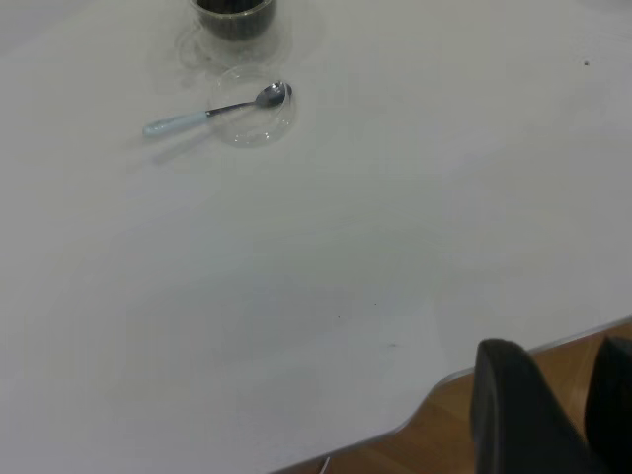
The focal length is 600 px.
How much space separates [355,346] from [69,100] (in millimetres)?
380

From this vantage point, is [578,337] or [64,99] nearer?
[578,337]

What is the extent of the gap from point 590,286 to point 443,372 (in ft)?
0.46

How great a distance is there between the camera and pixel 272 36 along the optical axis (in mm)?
619

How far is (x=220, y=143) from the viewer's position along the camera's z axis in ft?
1.89

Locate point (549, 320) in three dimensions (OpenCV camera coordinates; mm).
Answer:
(180, 61, 483)

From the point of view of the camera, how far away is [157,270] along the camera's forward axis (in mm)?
523

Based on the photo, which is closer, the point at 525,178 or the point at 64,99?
the point at 525,178

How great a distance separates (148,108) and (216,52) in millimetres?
90

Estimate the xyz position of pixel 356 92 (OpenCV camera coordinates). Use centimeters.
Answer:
(3.3, -14.8, 59.2)

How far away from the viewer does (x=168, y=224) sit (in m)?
0.54

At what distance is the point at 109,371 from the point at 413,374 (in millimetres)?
241

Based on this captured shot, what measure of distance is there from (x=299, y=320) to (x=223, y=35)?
29.2cm

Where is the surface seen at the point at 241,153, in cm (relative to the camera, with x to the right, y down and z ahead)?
(-7.6, -8.5, 56.9)

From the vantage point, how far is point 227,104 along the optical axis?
0.59m

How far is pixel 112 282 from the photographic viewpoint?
0.52 metres

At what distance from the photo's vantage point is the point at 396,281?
0.51 metres

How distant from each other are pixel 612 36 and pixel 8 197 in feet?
1.96

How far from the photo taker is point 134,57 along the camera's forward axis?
627mm

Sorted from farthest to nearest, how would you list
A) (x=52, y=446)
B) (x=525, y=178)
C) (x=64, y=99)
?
(x=64, y=99)
(x=525, y=178)
(x=52, y=446)

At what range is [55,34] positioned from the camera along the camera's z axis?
648mm

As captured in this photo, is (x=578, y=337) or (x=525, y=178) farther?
(x=525, y=178)

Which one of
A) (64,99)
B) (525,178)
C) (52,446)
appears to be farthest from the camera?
(64,99)
